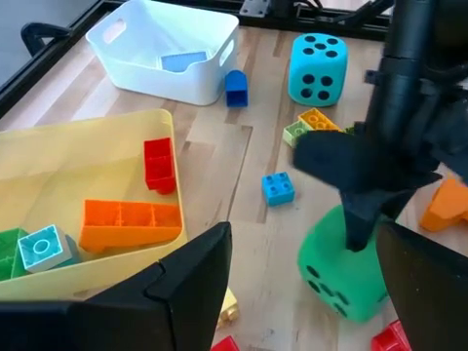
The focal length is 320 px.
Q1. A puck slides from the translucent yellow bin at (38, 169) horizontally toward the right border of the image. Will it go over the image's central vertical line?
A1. yes

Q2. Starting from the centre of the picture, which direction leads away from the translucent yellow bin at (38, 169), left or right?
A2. right

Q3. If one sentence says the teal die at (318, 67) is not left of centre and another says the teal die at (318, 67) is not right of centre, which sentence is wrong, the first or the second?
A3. the second

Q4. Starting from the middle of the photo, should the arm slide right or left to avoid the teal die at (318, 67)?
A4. left

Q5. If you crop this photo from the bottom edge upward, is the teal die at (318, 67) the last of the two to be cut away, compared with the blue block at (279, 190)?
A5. yes

